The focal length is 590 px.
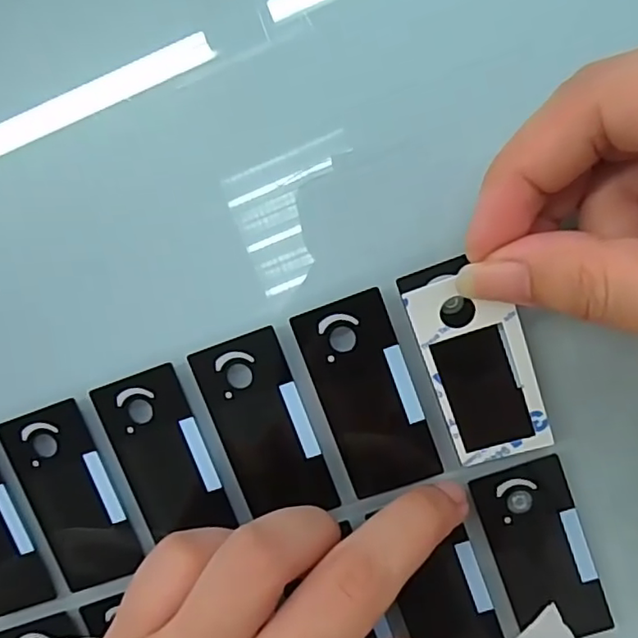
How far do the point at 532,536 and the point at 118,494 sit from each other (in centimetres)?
12.8

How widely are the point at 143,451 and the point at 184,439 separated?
0.015m

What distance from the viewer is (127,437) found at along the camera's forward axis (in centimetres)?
17.9

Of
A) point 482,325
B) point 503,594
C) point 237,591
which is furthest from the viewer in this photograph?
point 503,594

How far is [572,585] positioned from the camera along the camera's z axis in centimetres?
17.9

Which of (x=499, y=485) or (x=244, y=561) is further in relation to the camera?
(x=499, y=485)

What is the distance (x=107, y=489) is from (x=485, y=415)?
11.7 centimetres

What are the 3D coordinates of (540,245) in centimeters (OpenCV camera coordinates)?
(5.1, -1.7, 13.6)

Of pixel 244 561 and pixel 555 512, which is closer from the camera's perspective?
pixel 244 561

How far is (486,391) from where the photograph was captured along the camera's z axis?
6.61 inches

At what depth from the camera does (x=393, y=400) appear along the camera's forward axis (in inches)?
6.85

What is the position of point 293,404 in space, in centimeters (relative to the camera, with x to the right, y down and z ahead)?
(-0.8, 2.6, 17.5)

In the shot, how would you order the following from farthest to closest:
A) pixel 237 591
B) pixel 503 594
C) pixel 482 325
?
pixel 503 594, pixel 482 325, pixel 237 591

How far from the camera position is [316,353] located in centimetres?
17.3

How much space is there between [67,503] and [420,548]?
11.2 centimetres

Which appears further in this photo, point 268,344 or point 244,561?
point 268,344

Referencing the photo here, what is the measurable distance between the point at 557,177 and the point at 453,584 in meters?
0.124

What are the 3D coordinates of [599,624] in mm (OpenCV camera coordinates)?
(86, 94, 180)

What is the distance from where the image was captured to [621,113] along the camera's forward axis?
11.9 cm

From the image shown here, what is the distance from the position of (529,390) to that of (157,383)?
4.27 inches

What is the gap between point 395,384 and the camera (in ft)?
0.568

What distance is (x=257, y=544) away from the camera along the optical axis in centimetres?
12.8

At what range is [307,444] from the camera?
0.177m
